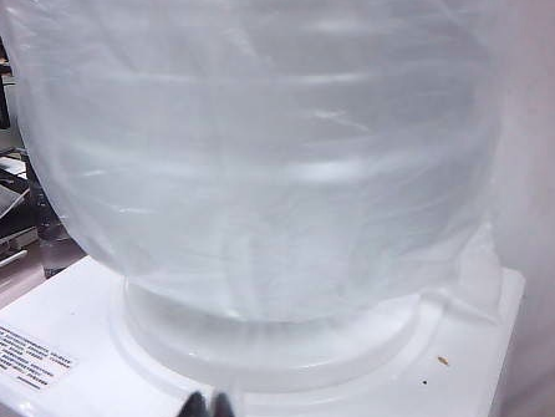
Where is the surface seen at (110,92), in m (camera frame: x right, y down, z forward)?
(-0.066, -0.046, 0.220)

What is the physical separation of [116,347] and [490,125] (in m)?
0.241

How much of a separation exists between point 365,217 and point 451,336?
0.490 feet

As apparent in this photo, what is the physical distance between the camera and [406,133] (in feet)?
0.742

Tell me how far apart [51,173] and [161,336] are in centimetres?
12.1

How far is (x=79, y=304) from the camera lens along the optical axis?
0.376m

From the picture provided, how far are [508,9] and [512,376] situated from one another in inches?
14.29

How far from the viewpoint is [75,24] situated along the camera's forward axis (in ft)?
0.699

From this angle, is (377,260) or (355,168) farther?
(377,260)

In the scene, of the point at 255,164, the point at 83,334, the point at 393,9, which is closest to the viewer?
the point at 393,9

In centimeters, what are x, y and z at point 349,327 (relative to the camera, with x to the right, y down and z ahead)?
(4.0, 6.7, 32.6)

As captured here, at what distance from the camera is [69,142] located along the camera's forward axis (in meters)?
0.239

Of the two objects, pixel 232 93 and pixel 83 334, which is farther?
pixel 83 334

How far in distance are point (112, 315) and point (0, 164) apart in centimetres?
72.3

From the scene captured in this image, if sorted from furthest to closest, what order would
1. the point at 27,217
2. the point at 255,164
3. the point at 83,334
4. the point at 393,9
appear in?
the point at 27,217, the point at 83,334, the point at 255,164, the point at 393,9

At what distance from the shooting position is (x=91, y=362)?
0.329 m

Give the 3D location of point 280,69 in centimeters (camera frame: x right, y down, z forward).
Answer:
(0.1, -5.0, 20.1)

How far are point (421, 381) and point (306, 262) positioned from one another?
0.389ft

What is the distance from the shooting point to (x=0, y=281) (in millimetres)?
775

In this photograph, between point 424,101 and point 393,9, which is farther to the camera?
point 424,101

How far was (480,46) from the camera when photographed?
22.4 centimetres

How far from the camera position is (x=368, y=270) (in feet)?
0.859

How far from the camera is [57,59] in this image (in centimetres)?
22.4
